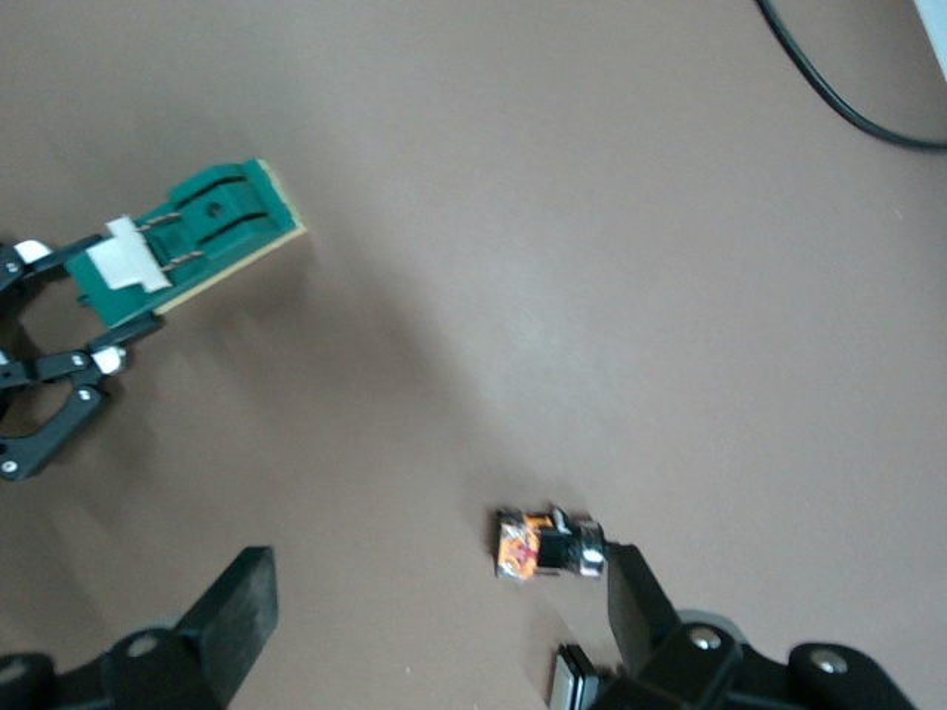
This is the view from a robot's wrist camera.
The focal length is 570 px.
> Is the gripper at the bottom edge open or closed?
It is open, with a wide gap between its two fingers.
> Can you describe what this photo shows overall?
A plain greyish-brown surface is seen from above, with a green part held by a black gripper at the left. The black fingers of another gripper reach in from the bottom, and a small black component with an orange patch sits by the right one. A dark cable curves through the top right corner.
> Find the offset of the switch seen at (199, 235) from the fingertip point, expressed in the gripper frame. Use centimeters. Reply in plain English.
From the current fingertip position, the switch seen at (199, 235) is reached by moving 13.3cm to the left, 10.7cm up and 14.8cm forward.
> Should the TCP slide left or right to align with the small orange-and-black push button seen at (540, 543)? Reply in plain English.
Relative to the end effector, the small orange-and-black push button seen at (540, 543) falls on the right.
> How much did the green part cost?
I can't tell from the photo.
